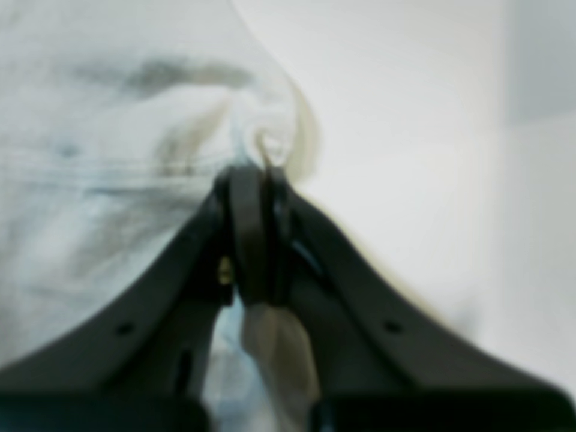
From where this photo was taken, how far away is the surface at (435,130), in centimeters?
~12.0 cm
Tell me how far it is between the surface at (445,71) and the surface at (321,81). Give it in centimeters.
~4.4 cm
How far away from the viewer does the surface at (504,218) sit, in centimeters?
~11.5 cm
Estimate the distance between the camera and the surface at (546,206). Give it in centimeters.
~11.5 cm
